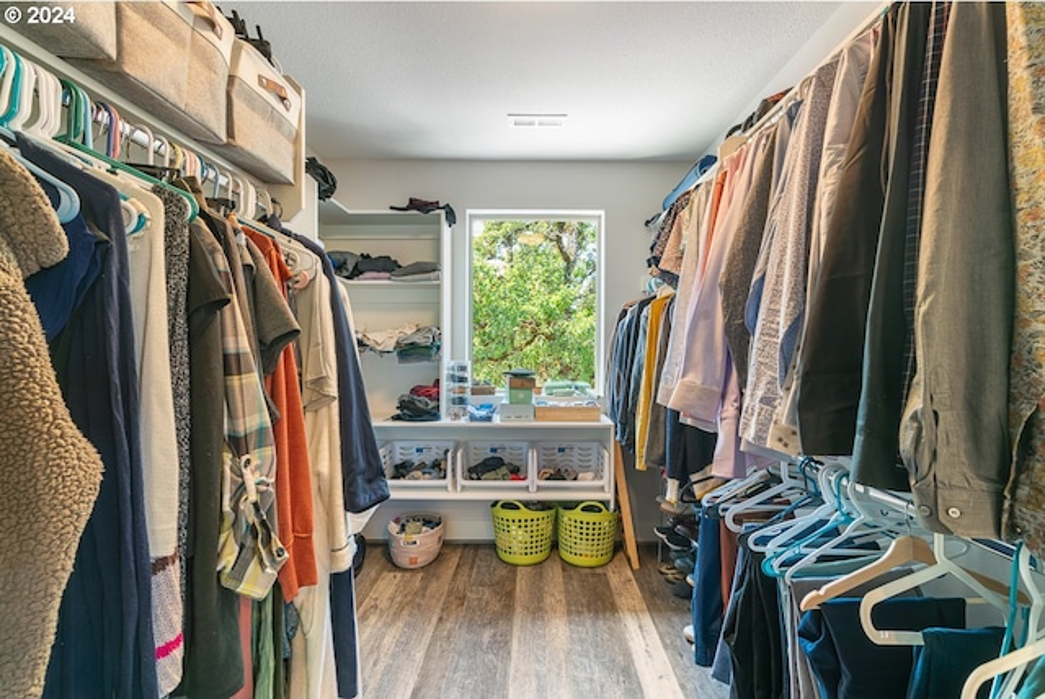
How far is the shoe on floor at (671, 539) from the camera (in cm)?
221.5
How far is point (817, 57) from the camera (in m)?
0.892
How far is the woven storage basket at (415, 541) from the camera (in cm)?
238.7
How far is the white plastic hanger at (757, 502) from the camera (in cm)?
125.4
